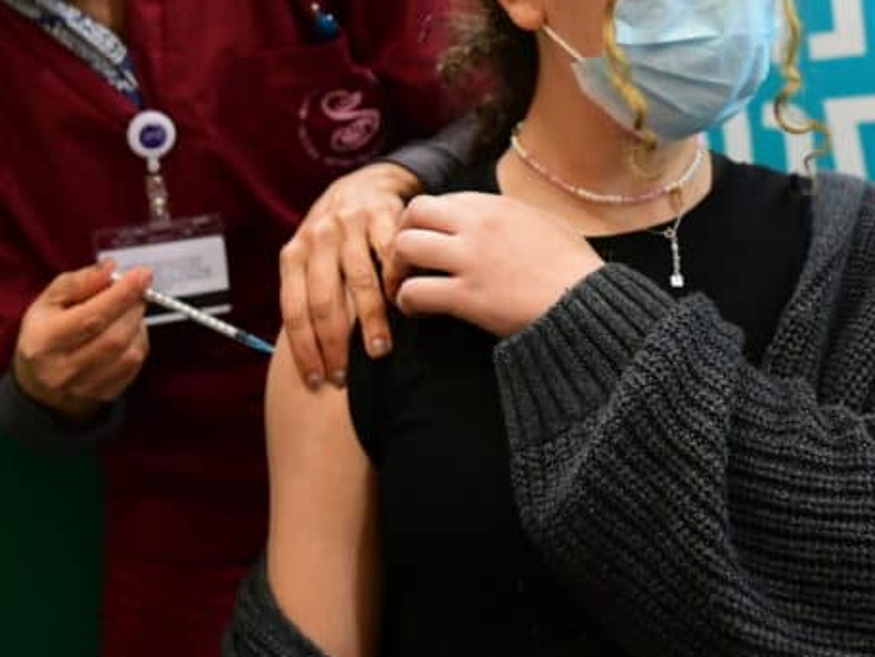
Prompt: Quick one: the retractable badge reel seen at (169, 236) or the light blue face mask on young woman seen at (686, 41), which is farther out from the camera?
Response: the retractable badge reel

Prompt: Straight-line distance, the beaded necklace seen at (625, 198) to the light blue face mask on young woman seen at (686, 41)?
Response: 12.0 centimeters

Prompt: Find the distance between the lanyard seen at (96, 35) and the camera.
Response: 130.6 centimeters

